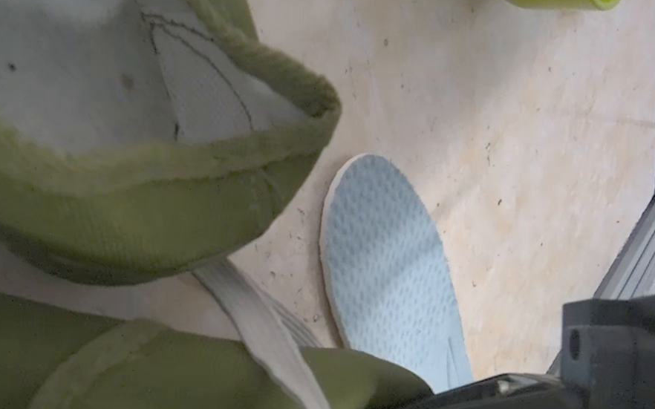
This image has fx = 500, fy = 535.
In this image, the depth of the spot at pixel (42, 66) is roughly 11.0 centimeters.
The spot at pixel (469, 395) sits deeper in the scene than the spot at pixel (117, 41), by 2.3 centimeters.
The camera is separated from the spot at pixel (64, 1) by 11.4 centimeters.
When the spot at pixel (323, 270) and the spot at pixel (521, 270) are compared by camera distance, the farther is the spot at pixel (521, 270).
